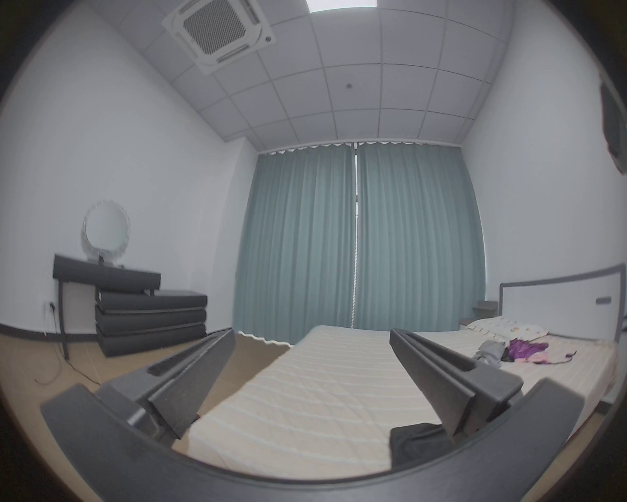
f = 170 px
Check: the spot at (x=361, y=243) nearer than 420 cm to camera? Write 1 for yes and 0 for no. 1
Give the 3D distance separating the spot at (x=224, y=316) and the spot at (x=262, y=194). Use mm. roughly 1842 mm
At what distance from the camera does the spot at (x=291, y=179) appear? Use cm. roughly 238.2 cm
